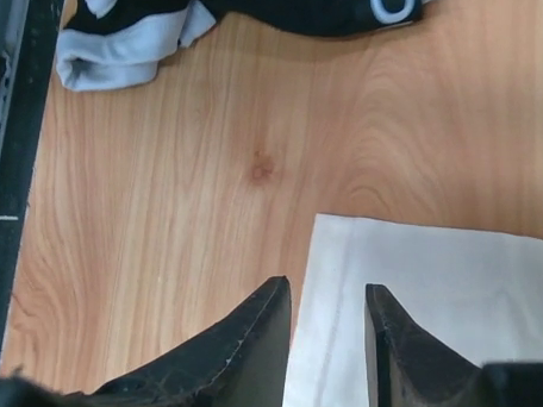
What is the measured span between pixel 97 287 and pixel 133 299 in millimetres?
20

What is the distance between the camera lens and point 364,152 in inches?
8.87

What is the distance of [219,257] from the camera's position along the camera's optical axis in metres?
0.234

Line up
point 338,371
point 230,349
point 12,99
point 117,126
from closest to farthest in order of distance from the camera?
point 230,349 → point 338,371 → point 117,126 → point 12,99

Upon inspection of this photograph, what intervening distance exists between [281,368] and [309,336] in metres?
0.090

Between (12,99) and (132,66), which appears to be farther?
(12,99)

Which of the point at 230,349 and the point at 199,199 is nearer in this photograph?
the point at 230,349

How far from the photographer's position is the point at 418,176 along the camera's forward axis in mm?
217

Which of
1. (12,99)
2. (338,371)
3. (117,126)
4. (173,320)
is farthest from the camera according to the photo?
(12,99)

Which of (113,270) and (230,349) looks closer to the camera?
(230,349)

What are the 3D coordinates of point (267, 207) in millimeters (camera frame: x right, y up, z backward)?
(-1, -2, -233)

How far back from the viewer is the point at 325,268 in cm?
22.0

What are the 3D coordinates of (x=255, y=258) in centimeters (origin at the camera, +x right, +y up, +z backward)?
(-0.6, -2.5, -23.0)

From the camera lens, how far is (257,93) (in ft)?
0.805

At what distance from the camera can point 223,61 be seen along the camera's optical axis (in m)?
0.253

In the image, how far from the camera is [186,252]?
0.239m

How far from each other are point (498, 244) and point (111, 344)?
0.580 ft

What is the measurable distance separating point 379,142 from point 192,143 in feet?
0.287

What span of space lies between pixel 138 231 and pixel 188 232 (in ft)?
0.081

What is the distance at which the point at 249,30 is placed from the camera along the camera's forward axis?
253 mm

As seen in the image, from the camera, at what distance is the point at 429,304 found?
20.5cm

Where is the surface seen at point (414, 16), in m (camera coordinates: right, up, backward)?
(0.063, 0.082, -0.220)

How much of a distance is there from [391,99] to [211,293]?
11.8 cm
